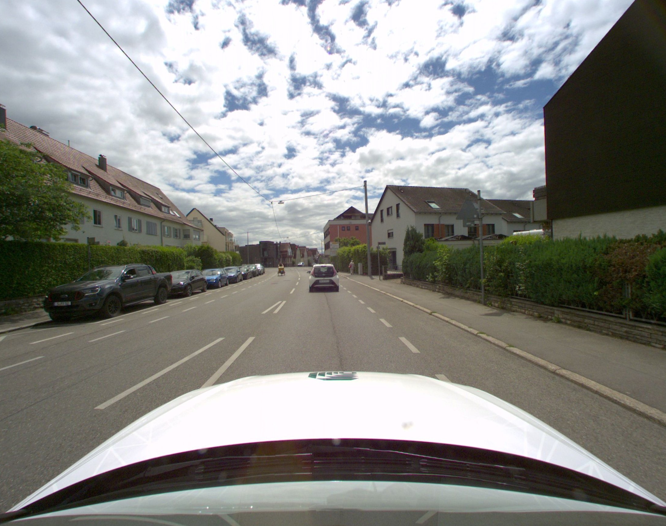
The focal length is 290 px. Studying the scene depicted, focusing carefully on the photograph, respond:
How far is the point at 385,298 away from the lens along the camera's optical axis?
39.8 ft

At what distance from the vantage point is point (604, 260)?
5.46 metres

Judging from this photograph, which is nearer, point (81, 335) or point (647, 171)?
point (81, 335)

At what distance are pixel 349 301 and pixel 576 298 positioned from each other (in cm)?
694

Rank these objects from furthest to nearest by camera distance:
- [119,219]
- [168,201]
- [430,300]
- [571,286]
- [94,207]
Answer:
[168,201] > [119,219] > [94,207] > [430,300] > [571,286]

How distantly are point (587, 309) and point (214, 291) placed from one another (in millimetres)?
18182

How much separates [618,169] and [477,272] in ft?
16.9

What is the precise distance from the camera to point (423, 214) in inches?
1287

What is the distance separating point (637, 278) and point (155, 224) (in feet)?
137

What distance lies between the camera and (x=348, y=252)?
3724 cm

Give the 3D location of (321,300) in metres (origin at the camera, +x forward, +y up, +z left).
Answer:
(11.90, -1.49, 0.48)

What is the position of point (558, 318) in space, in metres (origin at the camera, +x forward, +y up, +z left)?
(6.45, -1.18, -4.85)

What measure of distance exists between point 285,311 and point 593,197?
35.1 ft

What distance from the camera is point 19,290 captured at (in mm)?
10655

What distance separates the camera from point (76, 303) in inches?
356

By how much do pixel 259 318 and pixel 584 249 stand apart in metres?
7.72

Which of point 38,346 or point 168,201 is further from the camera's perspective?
point 168,201

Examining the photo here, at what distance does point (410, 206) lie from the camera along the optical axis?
33.0m

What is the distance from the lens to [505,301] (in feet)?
27.1

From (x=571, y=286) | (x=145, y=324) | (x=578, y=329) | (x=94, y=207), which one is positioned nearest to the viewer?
(x=578, y=329)

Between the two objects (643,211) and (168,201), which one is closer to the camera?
(643,211)

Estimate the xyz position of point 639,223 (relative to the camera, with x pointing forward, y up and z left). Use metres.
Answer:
(8.88, 1.16, -9.08)

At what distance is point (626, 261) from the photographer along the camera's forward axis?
5.08 metres
